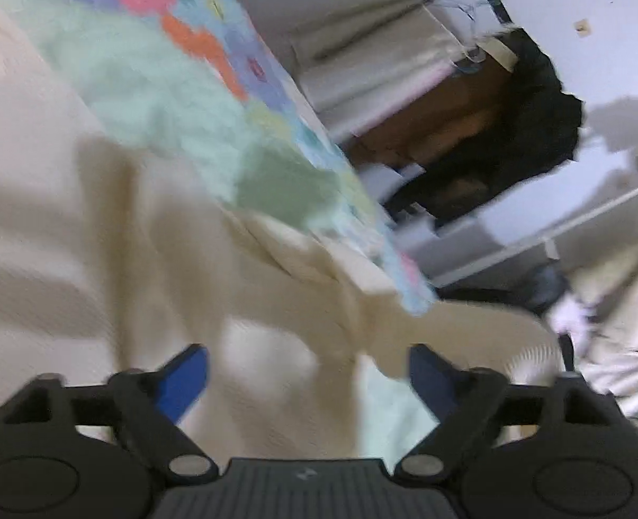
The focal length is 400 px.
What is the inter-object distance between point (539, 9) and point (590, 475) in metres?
1.451

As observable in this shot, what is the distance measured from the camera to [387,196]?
1126 millimetres

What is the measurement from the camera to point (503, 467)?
0.187ft

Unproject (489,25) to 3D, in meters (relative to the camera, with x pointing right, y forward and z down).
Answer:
(0.559, 1.037, -0.762)

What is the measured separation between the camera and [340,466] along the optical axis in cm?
6.2

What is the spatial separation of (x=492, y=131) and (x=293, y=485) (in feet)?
3.567

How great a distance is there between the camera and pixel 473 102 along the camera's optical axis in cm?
94.9

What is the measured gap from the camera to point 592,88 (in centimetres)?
106.9

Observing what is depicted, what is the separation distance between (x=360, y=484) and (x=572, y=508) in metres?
0.037

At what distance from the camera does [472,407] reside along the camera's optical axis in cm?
7.8

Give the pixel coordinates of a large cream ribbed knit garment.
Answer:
(9, 207)

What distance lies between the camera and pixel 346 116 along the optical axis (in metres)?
0.933

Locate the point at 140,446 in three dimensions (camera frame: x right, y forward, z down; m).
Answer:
(-0.034, 0.065, 0.036)

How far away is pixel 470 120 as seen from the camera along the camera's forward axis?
3.164 feet

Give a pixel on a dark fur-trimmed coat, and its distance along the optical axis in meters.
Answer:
[512, 133], 0.921 meters
